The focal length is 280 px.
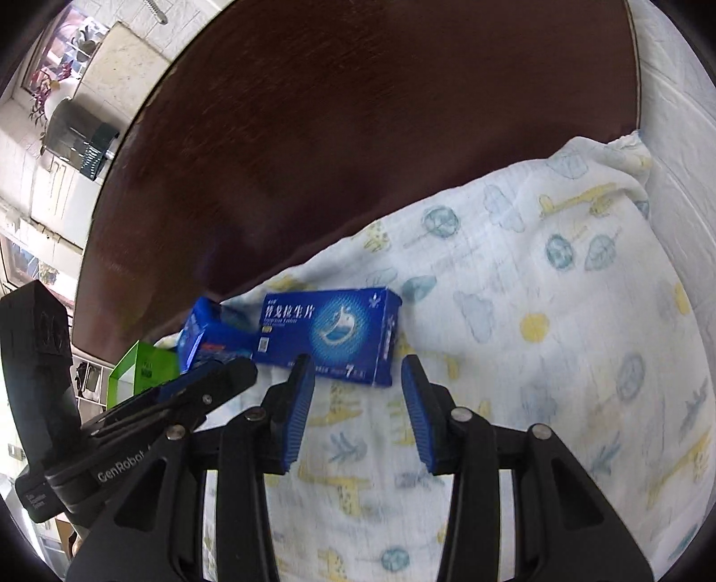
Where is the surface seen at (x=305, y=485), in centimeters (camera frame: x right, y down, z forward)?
(-3.6, 12.7, 14.6)

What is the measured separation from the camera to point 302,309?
17.8 cm

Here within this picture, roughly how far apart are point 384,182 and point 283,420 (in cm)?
12.3

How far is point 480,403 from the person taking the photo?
117 mm

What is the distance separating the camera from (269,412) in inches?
3.13

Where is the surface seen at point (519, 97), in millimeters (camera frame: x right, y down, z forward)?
(78, -95, 91)

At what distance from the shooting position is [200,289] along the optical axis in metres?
0.21

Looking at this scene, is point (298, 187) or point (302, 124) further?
point (298, 187)

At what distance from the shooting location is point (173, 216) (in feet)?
0.45

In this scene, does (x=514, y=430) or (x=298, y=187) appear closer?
(x=514, y=430)

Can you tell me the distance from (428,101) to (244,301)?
19.4 centimetres

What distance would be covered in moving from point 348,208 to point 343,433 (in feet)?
0.43

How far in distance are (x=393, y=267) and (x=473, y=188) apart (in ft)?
0.22

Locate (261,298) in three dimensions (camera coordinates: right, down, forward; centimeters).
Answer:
(-7.8, 0.5, 20.7)

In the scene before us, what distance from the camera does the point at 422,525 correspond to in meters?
0.10

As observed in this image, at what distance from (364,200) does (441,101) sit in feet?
0.23

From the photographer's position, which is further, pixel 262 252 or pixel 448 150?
pixel 262 252

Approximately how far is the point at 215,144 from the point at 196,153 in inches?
0.48

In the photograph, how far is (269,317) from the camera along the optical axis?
194 mm

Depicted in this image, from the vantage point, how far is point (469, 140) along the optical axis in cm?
11.6

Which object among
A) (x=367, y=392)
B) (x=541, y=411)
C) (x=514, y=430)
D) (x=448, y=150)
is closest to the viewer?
(x=514, y=430)

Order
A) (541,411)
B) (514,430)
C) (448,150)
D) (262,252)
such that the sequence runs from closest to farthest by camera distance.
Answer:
1. (514,430)
2. (541,411)
3. (448,150)
4. (262,252)

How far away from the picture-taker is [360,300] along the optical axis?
15.6 cm
